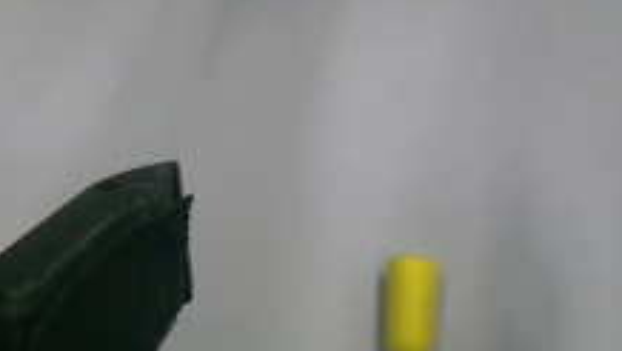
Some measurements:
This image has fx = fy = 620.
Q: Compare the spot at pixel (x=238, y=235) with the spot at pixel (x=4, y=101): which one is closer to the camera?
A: The spot at pixel (x=238, y=235).
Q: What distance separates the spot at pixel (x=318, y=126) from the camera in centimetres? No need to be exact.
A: 19 centimetres.
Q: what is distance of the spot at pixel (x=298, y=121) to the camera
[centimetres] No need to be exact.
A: 19 centimetres.
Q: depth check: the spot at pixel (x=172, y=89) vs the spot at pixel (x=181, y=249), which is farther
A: The spot at pixel (x=172, y=89).
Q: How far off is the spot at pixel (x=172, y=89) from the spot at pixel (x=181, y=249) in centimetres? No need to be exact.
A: 12 centimetres.
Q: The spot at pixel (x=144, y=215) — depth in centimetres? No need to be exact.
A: 8 centimetres.
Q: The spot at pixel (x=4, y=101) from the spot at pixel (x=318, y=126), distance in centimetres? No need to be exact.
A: 10 centimetres.
